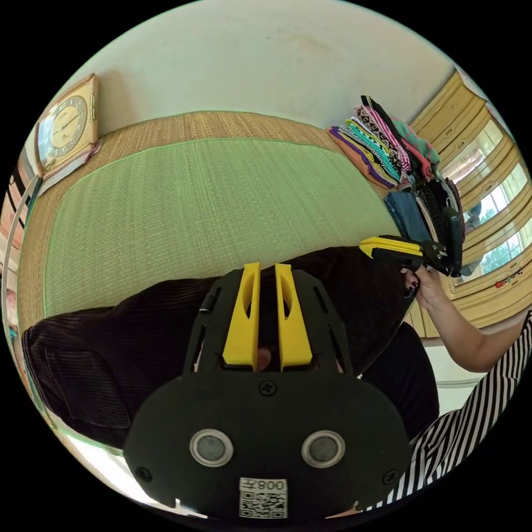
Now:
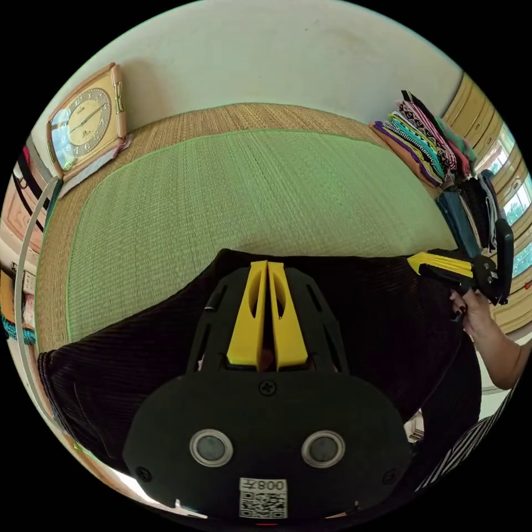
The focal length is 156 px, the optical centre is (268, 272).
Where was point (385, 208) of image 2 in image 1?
[311, 205]
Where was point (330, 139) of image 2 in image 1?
[274, 145]
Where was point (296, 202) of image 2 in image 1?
[217, 203]
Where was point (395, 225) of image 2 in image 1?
[317, 221]
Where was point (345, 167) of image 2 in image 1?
[278, 170]
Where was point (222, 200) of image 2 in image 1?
[161, 203]
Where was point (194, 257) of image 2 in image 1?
[136, 246]
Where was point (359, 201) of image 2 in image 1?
[280, 201]
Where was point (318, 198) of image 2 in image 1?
[239, 199]
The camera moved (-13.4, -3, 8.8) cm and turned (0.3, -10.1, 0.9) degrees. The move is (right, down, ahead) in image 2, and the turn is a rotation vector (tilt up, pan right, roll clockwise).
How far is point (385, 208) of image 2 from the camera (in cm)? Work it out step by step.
Match in image 1: (311, 205)
Lens distortion: too large to triangulate
Depth: about 37.8 cm
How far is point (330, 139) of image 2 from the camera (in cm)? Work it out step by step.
Match in image 1: (274, 145)
Lens distortion: too large to triangulate
Depth: about 46.3 cm
